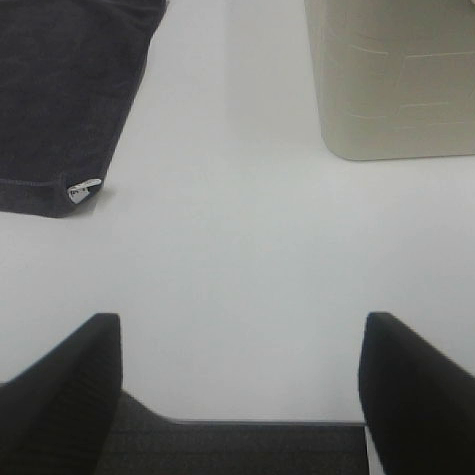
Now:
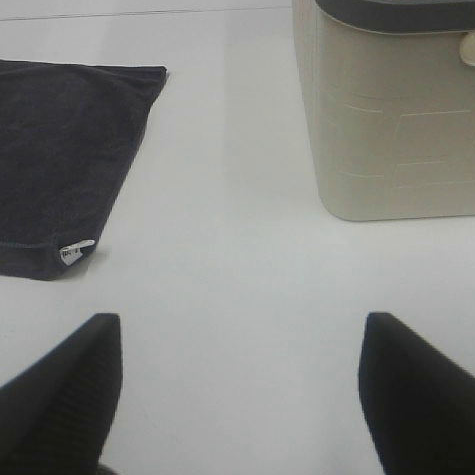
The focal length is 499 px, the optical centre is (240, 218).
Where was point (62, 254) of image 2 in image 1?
[70, 193]
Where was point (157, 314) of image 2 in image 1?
[164, 251]
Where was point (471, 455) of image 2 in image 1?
on the gripper
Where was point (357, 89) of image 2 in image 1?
[363, 30]
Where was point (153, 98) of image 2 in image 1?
[153, 29]
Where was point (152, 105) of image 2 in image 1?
[152, 36]
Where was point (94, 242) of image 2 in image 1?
[100, 181]
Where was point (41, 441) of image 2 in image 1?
on the gripper
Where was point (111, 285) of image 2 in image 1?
[119, 223]
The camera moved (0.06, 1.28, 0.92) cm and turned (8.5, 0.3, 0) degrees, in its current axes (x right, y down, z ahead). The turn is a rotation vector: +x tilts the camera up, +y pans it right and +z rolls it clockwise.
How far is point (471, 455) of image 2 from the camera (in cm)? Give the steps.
Same point in image 1: it moves with the camera, so can't triangulate
Depth by eye ≈ 7.0 cm
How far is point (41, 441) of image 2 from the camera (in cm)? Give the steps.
Same point in image 1: it moves with the camera, so can't triangulate
Depth by eye ≈ 7.4 cm
